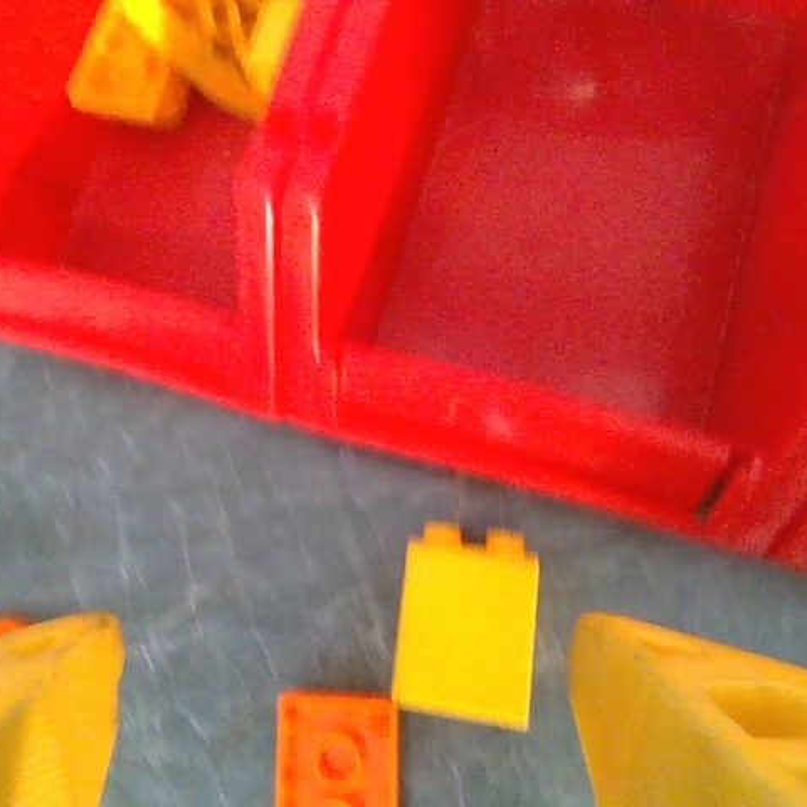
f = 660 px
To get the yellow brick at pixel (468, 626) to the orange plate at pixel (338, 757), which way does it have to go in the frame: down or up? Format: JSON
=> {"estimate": "down"}
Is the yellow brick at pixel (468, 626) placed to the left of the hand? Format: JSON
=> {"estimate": false}
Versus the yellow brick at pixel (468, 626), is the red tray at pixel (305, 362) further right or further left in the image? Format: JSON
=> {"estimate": "left"}
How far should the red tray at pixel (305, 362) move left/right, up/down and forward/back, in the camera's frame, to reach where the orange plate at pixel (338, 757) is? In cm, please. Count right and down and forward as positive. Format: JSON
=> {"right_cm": 0.8, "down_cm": 10.5, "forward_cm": 1.4}
